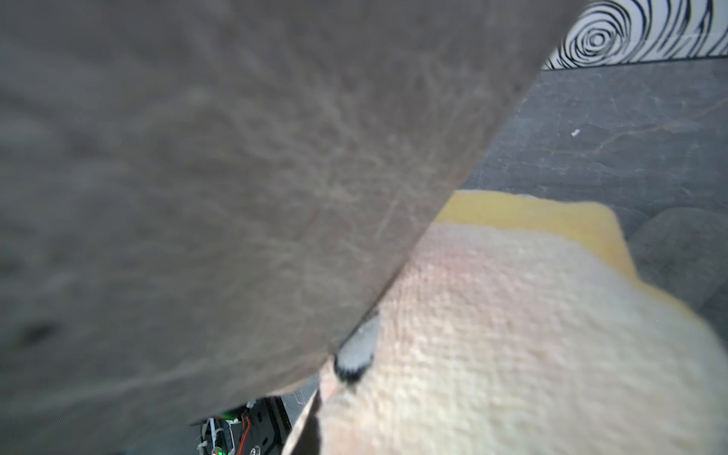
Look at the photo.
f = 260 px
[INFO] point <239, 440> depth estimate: 0.382 m
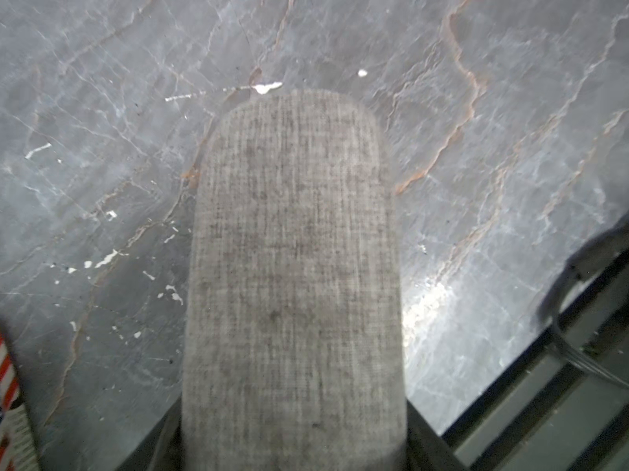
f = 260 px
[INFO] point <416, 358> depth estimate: 0.136 m
